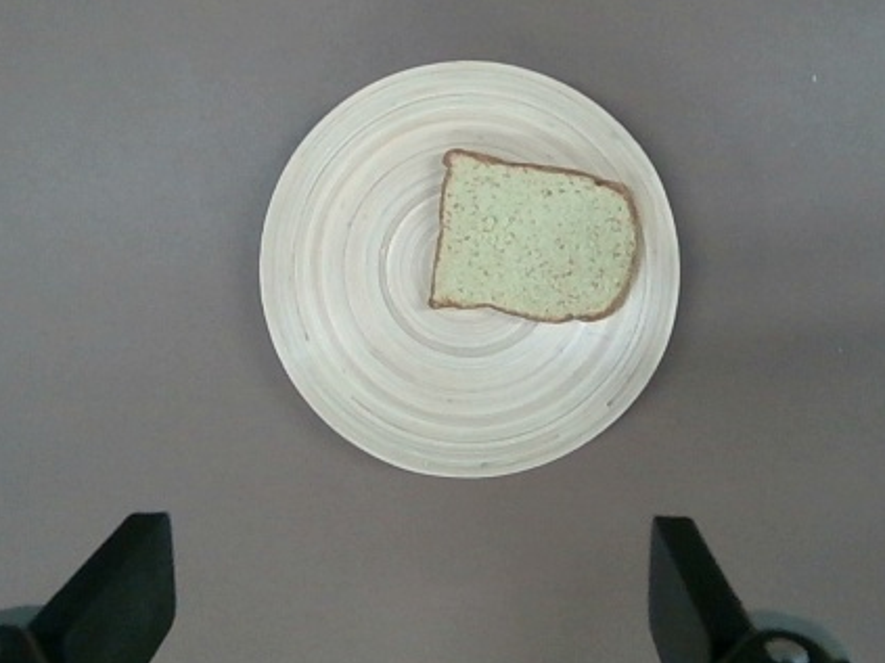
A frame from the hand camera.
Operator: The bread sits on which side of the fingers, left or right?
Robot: right
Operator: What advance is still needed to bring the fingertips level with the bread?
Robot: 42.4 centimetres
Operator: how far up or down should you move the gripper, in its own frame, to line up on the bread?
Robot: up: 3.8 centimetres
